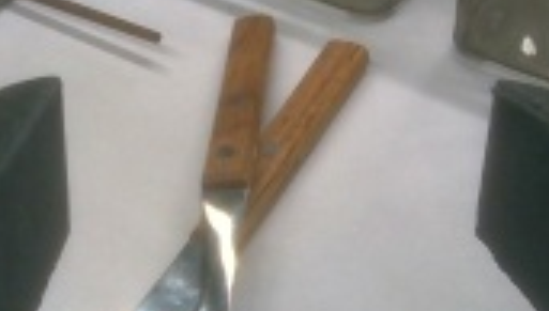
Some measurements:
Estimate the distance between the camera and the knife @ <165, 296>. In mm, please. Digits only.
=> 186
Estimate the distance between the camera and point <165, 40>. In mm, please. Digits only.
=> 279
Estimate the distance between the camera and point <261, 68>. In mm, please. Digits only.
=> 237
